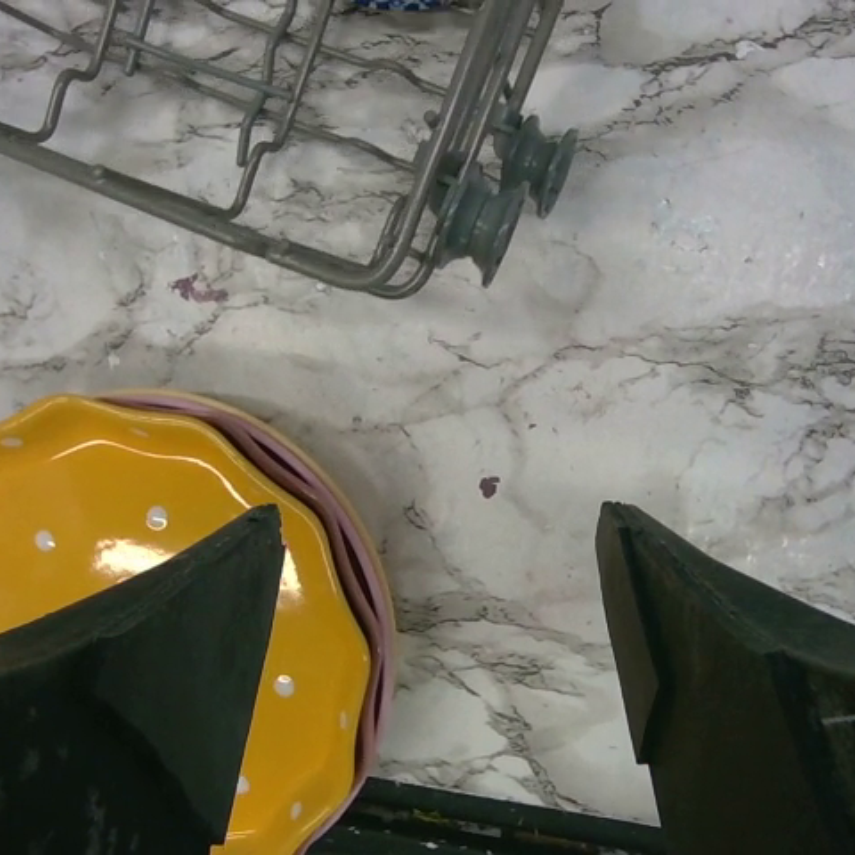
1. If I wanted my jaws lined up with the orange plate at (34,508), how far would I slide sideways? No need to be exact.
16 centimetres to the left
2. how far till the fingertips are even with the orange plate at (34,508)
No need to be exact.
6 centimetres
